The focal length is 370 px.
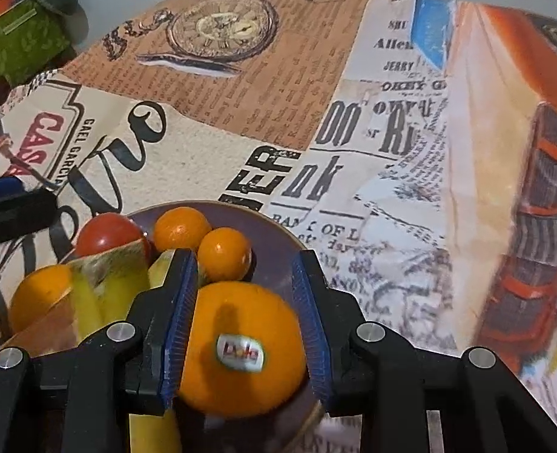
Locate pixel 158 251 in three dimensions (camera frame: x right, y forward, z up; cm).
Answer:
(-7.7, 23.3, -1.7)

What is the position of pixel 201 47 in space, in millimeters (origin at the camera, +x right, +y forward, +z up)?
(-83, 370, 194)

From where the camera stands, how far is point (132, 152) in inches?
12.15

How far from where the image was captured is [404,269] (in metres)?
0.21

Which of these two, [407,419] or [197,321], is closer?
[407,419]

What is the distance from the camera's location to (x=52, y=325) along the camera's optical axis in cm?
15.7

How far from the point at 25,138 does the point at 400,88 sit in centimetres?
38.8

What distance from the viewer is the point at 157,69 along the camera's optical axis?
358 mm

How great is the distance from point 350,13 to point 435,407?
43.0 centimetres

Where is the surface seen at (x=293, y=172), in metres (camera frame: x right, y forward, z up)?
(0.012, 0.292, 0.042)

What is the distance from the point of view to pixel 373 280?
0.21 meters

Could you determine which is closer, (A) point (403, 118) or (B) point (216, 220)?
(B) point (216, 220)

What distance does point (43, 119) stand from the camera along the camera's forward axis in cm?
34.0

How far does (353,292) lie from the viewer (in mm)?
210

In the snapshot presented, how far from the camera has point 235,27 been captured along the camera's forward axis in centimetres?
39.5

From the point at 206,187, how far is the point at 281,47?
0.632 ft

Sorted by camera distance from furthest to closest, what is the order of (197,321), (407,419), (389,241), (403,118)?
(403,118)
(389,241)
(197,321)
(407,419)

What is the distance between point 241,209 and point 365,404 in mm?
180

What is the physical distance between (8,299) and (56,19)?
4.830ft

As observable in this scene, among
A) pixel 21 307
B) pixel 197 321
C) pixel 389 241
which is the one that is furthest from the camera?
pixel 389 241

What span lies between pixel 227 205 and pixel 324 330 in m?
0.17

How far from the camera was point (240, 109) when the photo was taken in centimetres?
34.2

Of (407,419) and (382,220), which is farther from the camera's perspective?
(382,220)
